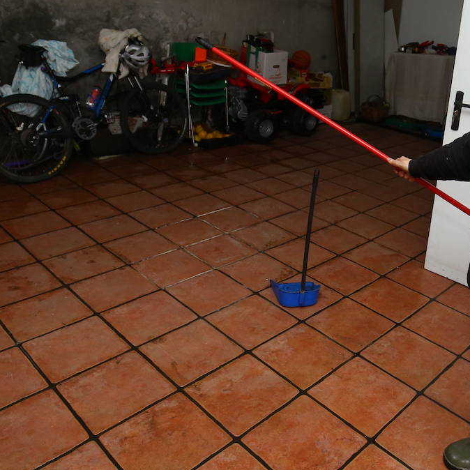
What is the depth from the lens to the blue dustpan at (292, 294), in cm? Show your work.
Edge pixels: (270, 286), (320, 287)
Real span across the view ≈ 26.4 cm
Span in pixels = √((320 - 270)² + (287 - 286)²) = 50 px
Focal length ≈ 510 px
Depth = focal length × real span / span in pixels = 510 × 26.4 / 50 = 269.3 cm
